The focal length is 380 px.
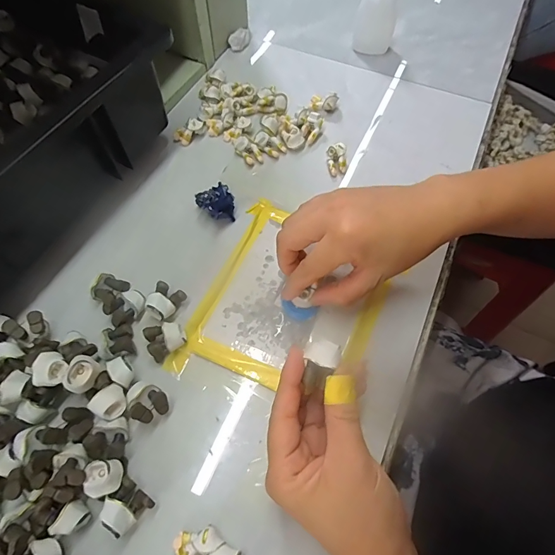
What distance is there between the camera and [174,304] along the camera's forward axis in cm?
29.7

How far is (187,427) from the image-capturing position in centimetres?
27.0

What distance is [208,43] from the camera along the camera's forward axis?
1.378 feet

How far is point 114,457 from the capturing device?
247 millimetres

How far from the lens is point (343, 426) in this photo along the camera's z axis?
0.212 meters

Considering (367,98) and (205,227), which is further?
(367,98)

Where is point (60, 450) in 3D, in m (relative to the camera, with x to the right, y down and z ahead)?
(-0.140, 0.112, 0.246)

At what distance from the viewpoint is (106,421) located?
25.6cm

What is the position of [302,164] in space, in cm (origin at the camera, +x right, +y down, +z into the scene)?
(2.5, -11.3, 37.9)

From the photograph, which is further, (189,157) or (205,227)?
(189,157)

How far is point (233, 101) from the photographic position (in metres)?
0.400

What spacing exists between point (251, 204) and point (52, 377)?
0.211m

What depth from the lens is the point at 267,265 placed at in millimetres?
325

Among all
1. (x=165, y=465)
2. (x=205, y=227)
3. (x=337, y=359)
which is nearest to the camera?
(x=337, y=359)

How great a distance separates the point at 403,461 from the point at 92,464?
28.0cm

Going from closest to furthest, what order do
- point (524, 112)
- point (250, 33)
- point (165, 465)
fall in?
point (165, 465) → point (250, 33) → point (524, 112)

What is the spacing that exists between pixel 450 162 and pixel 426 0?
0.894 feet

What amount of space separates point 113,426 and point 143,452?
0.028m

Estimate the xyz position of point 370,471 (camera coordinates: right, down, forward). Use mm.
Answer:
(49, 103, 203)

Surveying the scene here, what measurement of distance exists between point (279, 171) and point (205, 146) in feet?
0.275

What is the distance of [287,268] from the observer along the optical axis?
0.288 metres

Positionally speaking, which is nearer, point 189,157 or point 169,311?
point 169,311

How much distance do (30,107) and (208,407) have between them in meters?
0.317
